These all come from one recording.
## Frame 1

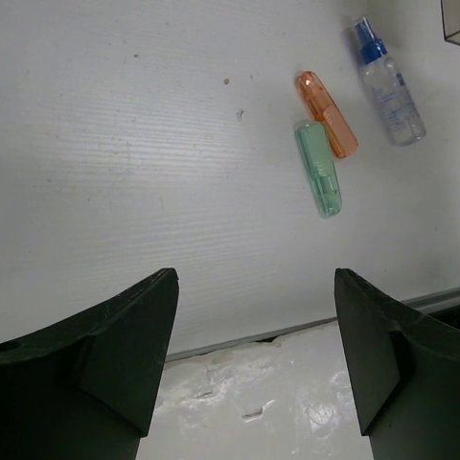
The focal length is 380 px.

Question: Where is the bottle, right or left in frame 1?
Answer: Right

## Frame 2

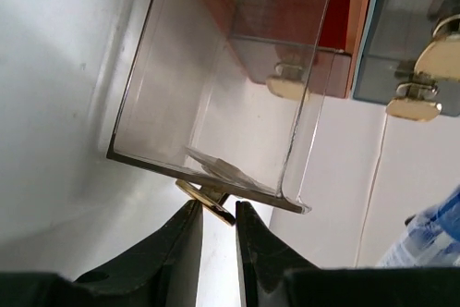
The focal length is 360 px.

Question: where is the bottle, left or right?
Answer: Right

